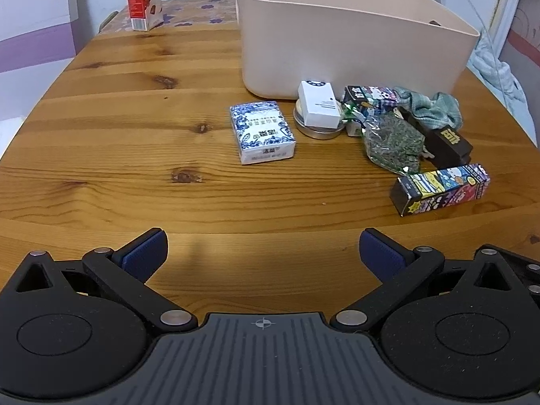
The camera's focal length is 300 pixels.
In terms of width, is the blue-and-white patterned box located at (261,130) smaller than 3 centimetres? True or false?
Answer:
False.
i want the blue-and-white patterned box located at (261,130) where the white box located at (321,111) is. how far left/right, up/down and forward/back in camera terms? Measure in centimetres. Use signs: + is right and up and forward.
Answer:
[5.3, 1.7, 0.0]
